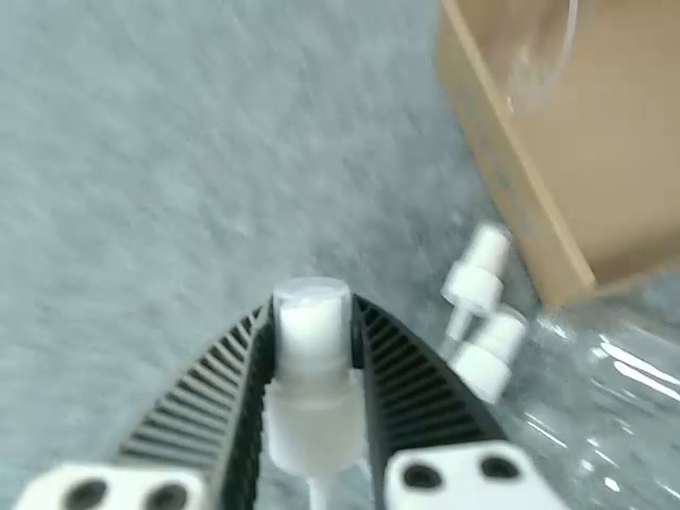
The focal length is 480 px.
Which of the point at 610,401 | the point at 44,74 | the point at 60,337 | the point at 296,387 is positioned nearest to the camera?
the point at 296,387

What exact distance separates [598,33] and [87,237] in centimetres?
31.0

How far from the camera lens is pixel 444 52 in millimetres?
253

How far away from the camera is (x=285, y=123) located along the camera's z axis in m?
0.283

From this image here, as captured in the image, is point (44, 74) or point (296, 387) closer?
point (296, 387)

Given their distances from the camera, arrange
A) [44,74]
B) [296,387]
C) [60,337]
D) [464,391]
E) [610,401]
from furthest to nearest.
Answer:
[44,74] → [60,337] → [610,401] → [296,387] → [464,391]

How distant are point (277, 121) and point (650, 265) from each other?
0.689 ft

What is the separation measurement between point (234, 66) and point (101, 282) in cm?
15.4

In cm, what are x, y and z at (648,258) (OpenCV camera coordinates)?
(14.7, -0.1, 22.9)

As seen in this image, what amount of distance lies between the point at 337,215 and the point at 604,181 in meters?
0.138

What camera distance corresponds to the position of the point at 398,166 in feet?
0.865

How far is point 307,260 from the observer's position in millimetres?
255

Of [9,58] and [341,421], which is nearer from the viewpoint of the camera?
[341,421]

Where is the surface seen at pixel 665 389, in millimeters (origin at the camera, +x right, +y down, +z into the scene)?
(143, 56, 210)

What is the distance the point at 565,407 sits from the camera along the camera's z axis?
0.215 metres

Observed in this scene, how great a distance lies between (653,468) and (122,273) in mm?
275

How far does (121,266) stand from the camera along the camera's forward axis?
270 mm

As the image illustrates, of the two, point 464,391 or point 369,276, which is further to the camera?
point 369,276

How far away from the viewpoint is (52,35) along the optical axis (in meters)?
0.340

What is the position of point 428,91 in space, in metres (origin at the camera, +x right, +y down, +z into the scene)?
(0.051, -0.097, 0.275)

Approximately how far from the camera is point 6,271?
0.281 meters

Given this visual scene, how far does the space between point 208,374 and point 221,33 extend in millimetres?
279

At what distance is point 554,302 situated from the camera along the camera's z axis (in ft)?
0.724
